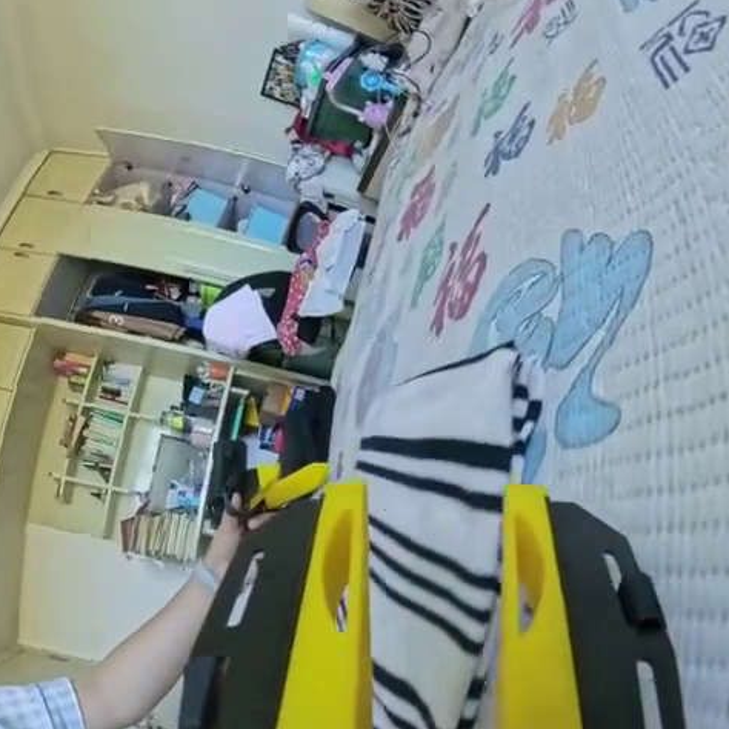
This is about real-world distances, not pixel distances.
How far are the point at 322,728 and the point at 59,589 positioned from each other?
331.1 centimetres

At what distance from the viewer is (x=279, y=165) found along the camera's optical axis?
264.5 cm

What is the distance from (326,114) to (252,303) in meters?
0.940

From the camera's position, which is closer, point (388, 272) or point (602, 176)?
point (602, 176)

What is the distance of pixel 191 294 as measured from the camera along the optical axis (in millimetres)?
2674

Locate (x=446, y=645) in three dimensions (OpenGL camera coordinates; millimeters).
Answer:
(39, -140, -182)

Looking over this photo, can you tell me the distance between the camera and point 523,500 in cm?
9.8

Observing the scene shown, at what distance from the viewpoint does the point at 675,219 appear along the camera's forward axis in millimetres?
144

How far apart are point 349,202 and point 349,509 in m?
2.183

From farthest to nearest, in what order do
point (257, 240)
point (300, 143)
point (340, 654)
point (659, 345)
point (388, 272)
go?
point (257, 240) → point (300, 143) → point (388, 272) → point (659, 345) → point (340, 654)

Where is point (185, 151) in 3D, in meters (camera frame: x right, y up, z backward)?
(-1.167, 1.428, -2.648)

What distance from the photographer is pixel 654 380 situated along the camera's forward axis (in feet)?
0.432

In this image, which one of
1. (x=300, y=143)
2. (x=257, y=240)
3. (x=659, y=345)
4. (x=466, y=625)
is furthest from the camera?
(x=257, y=240)

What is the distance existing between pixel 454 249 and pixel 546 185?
0.150 metres

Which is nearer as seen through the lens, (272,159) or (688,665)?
(688,665)

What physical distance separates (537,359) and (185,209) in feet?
10.140

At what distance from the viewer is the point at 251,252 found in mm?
2647

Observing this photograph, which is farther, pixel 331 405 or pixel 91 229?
pixel 91 229

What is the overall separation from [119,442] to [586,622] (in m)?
3.062

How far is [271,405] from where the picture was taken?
8.381 ft

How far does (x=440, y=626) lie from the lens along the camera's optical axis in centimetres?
19.1

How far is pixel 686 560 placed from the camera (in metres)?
0.092

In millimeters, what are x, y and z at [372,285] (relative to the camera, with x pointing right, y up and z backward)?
(14, 156, -862)
